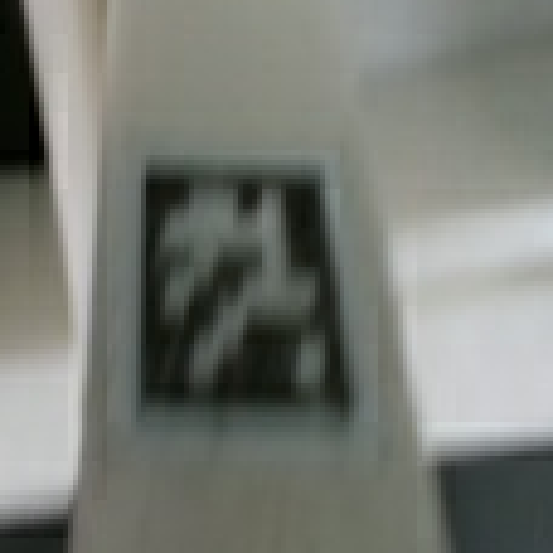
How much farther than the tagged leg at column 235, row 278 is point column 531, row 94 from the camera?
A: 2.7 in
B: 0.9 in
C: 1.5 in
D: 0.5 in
A
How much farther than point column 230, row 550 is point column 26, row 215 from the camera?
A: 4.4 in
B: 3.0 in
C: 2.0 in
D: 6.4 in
B
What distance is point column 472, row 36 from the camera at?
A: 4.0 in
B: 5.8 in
B
